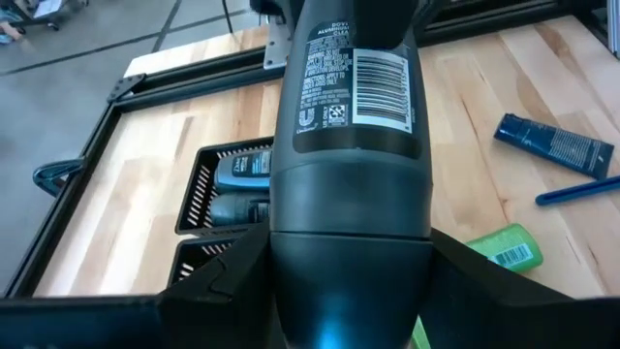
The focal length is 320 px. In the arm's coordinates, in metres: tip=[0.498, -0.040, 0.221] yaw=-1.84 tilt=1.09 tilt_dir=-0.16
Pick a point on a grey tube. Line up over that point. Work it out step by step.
Grey tube: at (351, 174)
Going straight down, the gripper lands at: (342, 232)
Error right in the picture ~ 0.007 m
Error up in the picture ~ -0.011 m, ignoring height (the point only appears above the landing spot because of the viewpoint)
Picture right, in the arm's axes = (cos(yaw), sin(yaw)) = (cos(-1.84), sin(-1.84)) = (-0.266, -0.964)
Picture up, in the arm's axes = (-sin(yaw), cos(yaw)) = (0.964, -0.266)
Move = error right * picture right + error up * picture up = 0.007 * (-0.266, -0.964) + (-0.011) * (0.964, -0.266) = (-0.012, -0.004) m
Goal = tip + move = (0.498, -0.040) + (-0.012, -0.004) = (0.486, -0.044) m
Distance to move = sqrt((-0.012)**2 + (-0.004)**2) = 0.013 m
Lined up to begin with (within 0.02 m)? 0.013 < 0.02, so yes
